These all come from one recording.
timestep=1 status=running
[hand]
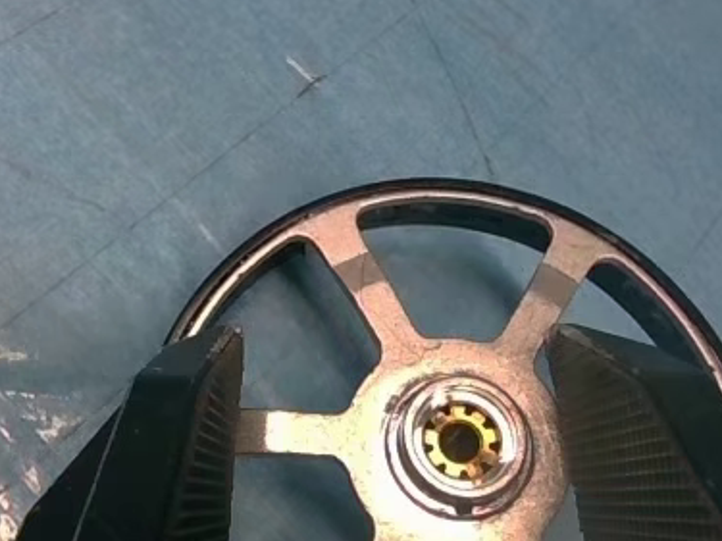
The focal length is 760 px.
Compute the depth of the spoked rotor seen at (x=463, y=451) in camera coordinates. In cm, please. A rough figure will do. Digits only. 10
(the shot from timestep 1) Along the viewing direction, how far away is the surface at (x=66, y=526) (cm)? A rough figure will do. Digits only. 7
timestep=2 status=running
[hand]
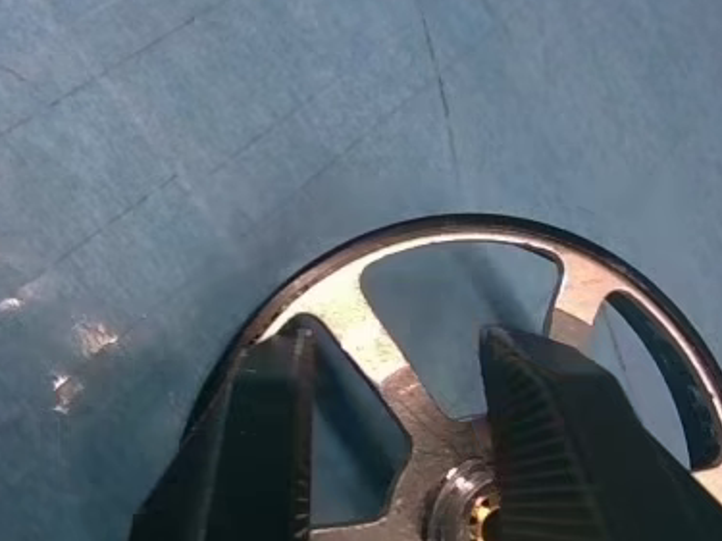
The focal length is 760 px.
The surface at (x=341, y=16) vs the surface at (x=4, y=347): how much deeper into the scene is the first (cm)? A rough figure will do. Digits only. 4
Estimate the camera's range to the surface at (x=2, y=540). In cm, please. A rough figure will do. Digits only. 10
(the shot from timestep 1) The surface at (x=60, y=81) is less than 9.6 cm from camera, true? No.
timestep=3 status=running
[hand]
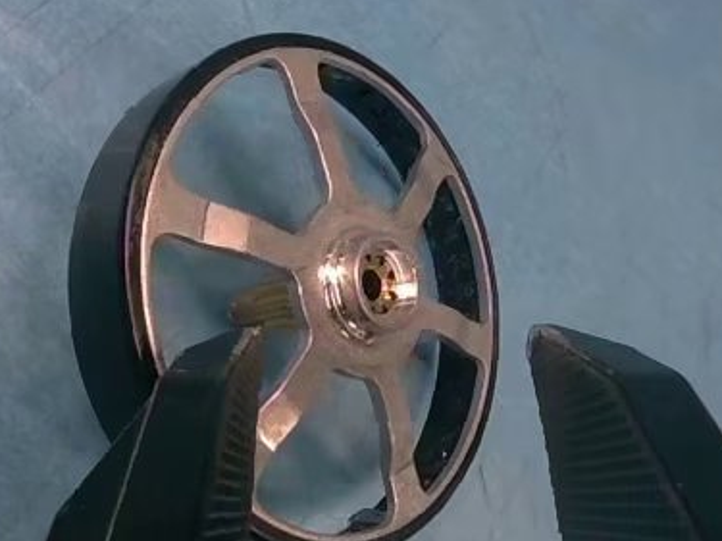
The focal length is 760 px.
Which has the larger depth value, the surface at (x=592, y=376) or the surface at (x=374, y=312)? surface at (x=374, y=312)
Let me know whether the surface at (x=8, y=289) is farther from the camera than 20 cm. No.
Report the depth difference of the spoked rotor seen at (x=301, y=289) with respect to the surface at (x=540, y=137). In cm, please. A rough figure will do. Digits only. -8
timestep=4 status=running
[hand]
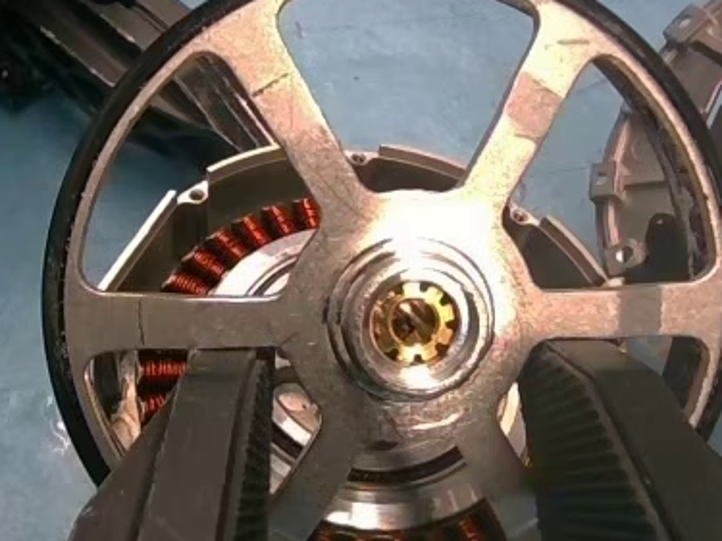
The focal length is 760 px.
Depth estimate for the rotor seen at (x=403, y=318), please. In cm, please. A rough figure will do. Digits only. 9
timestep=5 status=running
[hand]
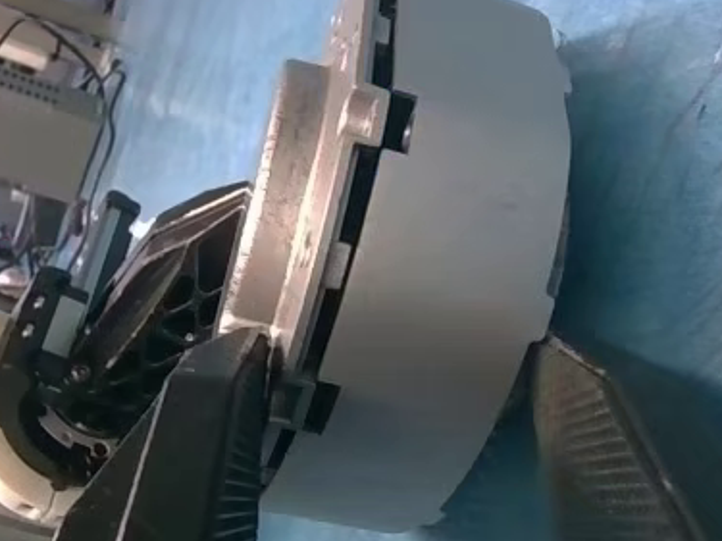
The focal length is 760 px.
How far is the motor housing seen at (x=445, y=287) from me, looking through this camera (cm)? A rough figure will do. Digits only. 9
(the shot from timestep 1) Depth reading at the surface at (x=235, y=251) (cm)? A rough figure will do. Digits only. 12
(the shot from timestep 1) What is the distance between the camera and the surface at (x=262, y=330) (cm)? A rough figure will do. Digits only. 13
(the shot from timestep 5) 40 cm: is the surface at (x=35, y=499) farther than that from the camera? No.
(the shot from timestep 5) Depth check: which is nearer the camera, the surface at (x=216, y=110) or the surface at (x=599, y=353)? surface at (x=599, y=353)
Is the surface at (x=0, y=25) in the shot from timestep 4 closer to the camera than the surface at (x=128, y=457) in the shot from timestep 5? No.
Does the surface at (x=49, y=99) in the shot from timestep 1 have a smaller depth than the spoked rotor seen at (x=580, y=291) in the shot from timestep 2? No.
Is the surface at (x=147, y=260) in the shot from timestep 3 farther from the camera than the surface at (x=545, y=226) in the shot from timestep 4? No.
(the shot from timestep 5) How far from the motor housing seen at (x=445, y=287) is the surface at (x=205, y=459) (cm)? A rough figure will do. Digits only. 4
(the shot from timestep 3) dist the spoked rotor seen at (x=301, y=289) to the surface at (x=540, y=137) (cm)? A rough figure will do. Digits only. 11
